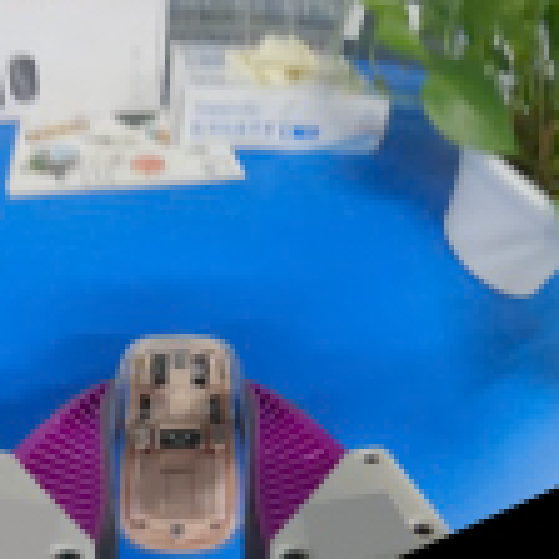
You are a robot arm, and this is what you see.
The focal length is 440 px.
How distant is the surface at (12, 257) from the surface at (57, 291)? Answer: 2.0 inches
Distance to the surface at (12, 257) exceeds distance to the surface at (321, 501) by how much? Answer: 6.9 inches
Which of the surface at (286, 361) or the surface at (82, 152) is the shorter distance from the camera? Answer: the surface at (286, 361)
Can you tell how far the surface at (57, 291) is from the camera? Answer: 10.2 inches
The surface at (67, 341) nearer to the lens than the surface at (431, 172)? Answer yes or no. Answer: yes
